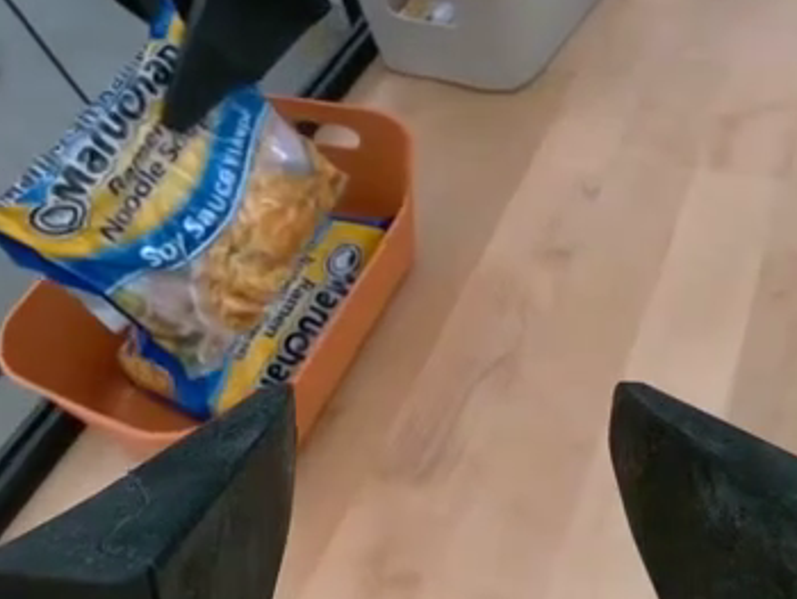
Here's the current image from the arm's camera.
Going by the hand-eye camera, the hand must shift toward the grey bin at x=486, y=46 up.
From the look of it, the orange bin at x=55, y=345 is 35.8 cm from the camera.
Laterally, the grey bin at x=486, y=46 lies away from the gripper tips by 4.9 cm right.
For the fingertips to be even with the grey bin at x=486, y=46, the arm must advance 40.5 cm.
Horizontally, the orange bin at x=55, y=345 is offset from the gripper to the left.
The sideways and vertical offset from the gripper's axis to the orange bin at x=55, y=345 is 17.5 cm left and 8.9 cm down.
